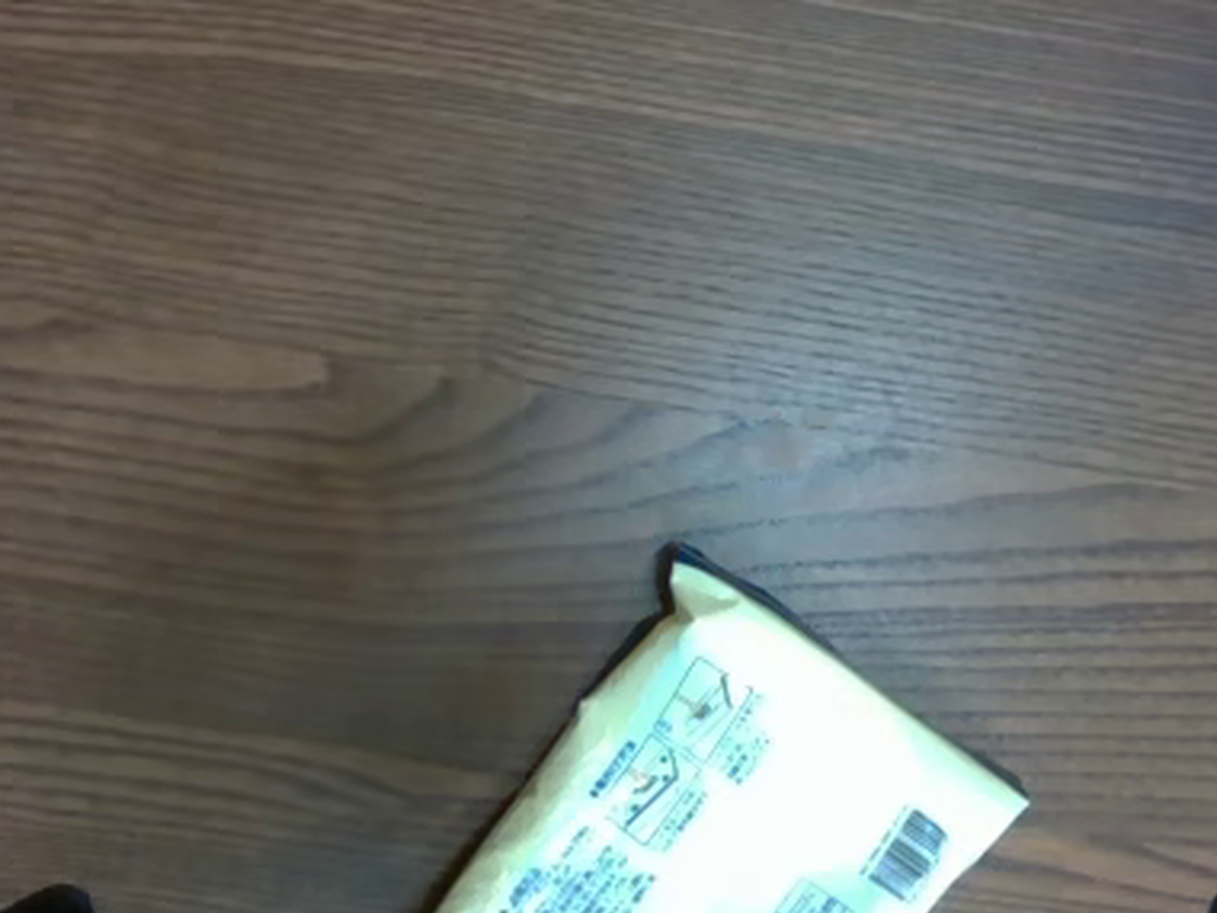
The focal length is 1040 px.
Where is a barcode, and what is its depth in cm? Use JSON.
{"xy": [907, 860], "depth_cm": 30.8}
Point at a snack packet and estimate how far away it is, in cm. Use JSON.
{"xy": [738, 834], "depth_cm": 31.9}
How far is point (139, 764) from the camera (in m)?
0.336
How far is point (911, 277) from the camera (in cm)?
33.8
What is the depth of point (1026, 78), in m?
0.335
